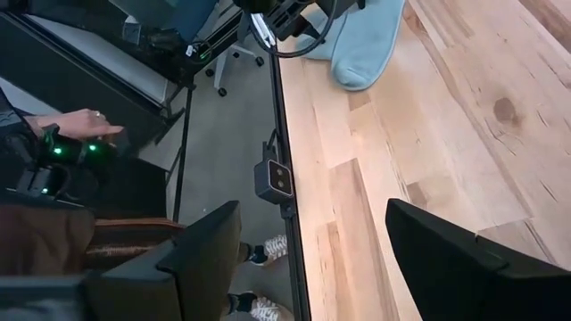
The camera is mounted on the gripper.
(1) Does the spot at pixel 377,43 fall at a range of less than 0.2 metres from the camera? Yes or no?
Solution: No
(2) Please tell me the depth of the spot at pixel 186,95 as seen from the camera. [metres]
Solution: 2.855 metres
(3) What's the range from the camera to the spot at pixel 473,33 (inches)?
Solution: 13.1 inches
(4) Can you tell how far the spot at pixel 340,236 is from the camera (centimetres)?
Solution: 33.4 centimetres
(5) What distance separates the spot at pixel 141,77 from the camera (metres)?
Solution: 2.959 metres
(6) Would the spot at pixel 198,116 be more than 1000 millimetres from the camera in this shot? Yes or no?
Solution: Yes
